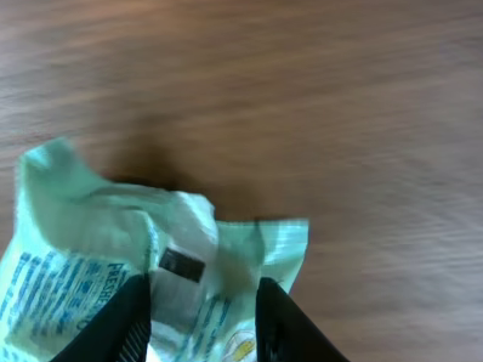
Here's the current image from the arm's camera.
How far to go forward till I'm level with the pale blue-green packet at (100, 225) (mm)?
13
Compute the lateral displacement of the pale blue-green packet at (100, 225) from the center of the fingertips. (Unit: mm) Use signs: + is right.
-27
